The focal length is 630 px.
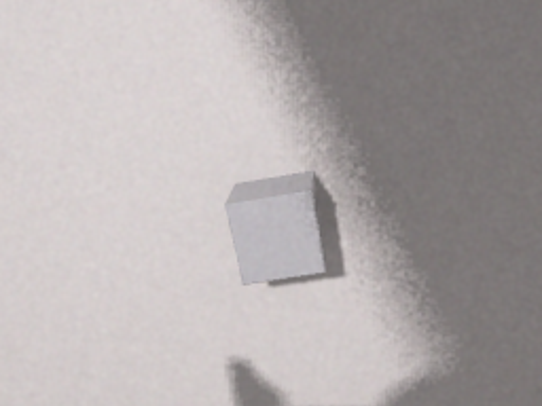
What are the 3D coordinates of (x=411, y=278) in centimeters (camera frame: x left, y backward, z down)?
(-5.8, -25.8, 3.1)

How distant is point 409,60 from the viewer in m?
0.24

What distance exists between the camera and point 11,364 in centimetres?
28.4

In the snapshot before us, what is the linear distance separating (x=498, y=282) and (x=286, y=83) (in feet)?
0.38

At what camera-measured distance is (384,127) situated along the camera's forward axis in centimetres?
24.3

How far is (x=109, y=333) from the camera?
0.904ft

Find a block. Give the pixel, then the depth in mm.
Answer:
[276,227], 224 mm

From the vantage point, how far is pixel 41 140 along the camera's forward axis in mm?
254

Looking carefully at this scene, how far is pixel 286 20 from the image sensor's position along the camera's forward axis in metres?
0.23

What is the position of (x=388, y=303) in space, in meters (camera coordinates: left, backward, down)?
(-0.050, -0.262, 0.042)

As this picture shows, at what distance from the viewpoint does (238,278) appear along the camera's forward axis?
0.26 metres

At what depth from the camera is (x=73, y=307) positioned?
27.3cm
